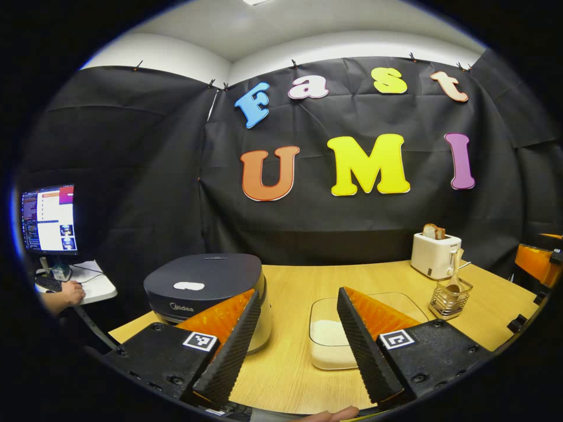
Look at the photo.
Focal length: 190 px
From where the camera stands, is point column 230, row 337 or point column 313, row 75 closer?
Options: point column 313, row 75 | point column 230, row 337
point column 230, row 337
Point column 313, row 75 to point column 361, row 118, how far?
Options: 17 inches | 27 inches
17 inches
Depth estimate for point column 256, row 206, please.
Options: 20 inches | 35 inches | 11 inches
35 inches
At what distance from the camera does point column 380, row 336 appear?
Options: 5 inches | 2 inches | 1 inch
2 inches
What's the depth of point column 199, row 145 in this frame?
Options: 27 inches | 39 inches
39 inches
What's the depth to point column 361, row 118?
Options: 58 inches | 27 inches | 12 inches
27 inches
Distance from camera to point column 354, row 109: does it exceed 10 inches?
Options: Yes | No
Yes
